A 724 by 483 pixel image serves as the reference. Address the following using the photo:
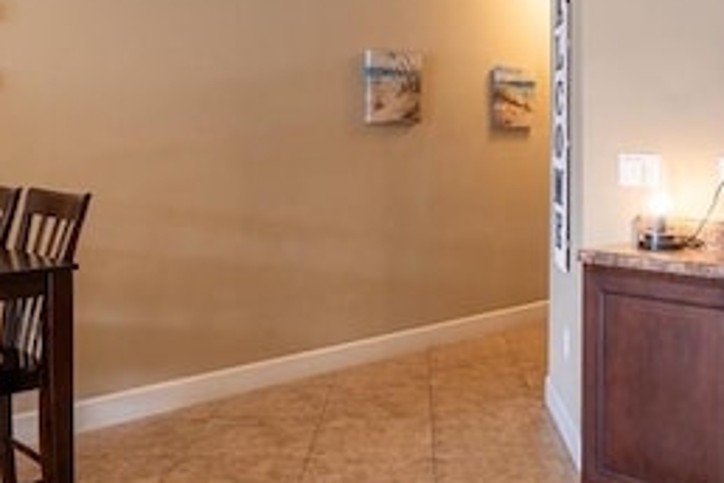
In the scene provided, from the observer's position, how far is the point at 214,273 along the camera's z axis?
13.2 ft

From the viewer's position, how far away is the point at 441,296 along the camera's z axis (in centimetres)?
494

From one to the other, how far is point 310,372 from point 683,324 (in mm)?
2362

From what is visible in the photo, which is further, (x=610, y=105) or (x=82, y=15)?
(x=82, y=15)

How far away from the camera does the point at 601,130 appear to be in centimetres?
294

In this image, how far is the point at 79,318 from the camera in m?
3.65

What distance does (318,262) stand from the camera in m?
4.39

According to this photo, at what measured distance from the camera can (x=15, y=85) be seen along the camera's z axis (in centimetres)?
339

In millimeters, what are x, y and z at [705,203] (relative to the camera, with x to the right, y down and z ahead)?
(1135, -128, 2682)

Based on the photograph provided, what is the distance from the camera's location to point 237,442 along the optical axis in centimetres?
356

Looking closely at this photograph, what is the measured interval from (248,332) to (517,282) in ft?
6.28

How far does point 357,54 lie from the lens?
440 cm

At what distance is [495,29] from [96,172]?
256cm

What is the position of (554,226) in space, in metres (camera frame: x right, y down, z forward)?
(0.87, -0.08, 3.72)

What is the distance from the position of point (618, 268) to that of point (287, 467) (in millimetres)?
1493

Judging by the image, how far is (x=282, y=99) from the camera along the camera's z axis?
415 cm

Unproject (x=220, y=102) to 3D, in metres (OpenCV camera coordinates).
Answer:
(-0.65, -0.66, 3.95)

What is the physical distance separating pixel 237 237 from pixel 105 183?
679 millimetres

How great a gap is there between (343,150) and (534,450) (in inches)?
72.2
